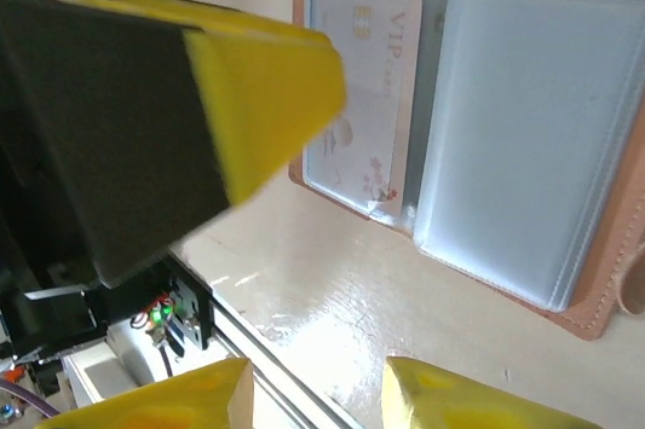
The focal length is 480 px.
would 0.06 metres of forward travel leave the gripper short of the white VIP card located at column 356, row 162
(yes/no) yes
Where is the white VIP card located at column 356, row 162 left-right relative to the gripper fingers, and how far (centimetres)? 1.6 centimetres to the right.
